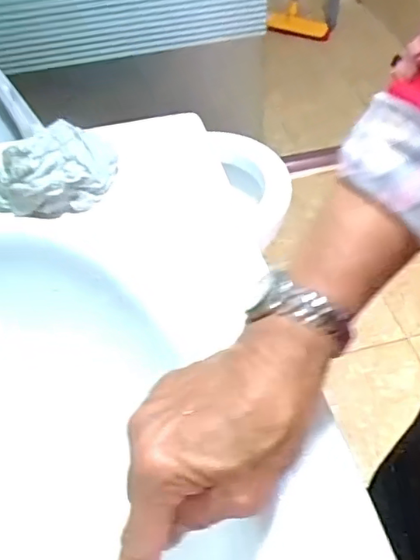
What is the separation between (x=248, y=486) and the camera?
25.2 centimetres

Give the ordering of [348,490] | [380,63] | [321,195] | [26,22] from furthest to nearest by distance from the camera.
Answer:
[380,63] → [321,195] → [26,22] → [348,490]

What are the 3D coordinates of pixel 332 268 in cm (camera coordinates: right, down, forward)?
(5.6, -0.5, 26.0)

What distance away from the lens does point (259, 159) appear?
109.5 cm

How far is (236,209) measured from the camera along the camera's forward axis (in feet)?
3.65

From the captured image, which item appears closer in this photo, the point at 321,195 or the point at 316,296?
the point at 316,296

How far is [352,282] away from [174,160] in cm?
86.4

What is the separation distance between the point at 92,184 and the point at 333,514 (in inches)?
11.91

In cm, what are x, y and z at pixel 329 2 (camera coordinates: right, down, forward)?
(46.0, -106.7, 212.7)

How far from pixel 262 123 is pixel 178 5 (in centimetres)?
58.9

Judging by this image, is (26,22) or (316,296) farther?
(26,22)

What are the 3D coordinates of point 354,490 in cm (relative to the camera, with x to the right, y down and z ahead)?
(8.4, 12.3, 33.9)

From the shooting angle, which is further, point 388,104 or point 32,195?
point 32,195

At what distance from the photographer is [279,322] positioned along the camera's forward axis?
0.851 feet

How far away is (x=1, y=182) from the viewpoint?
0.46 m

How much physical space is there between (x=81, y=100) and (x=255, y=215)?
0.74 m

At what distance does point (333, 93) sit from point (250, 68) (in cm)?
27.9

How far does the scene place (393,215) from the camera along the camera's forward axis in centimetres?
25.9

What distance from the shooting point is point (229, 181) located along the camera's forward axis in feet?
3.62

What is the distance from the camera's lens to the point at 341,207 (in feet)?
0.89

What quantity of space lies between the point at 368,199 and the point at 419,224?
0.03 meters

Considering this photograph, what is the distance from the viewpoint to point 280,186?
3.596ft

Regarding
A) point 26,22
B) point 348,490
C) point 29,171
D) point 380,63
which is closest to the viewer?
point 348,490
